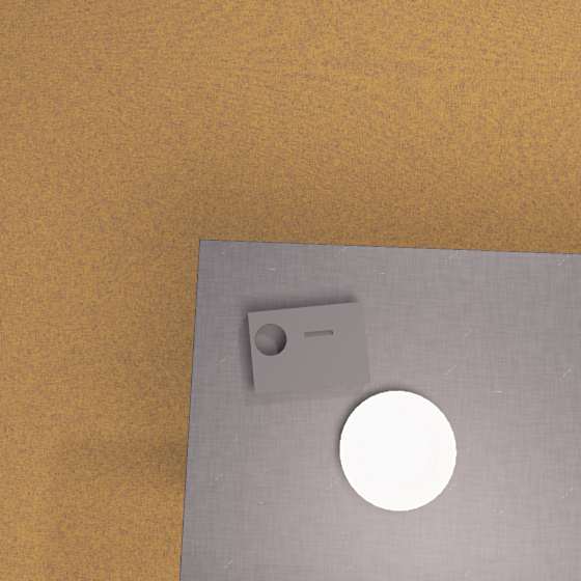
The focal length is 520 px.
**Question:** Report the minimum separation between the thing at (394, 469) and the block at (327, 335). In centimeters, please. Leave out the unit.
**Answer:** 2.3

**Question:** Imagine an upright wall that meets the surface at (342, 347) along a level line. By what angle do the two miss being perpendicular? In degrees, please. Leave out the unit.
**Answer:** 0

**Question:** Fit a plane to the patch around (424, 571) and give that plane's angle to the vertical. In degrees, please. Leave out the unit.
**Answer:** 90

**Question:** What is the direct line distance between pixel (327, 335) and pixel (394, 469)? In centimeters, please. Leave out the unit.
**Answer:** 24.2

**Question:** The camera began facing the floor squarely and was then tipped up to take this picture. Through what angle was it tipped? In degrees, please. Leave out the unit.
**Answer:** 7

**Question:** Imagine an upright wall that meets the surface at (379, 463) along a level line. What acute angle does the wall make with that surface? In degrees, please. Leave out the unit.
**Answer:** 90

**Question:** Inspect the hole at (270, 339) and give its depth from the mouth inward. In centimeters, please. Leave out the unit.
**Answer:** 2.5

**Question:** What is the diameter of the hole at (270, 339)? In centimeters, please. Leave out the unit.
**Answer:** 5.2

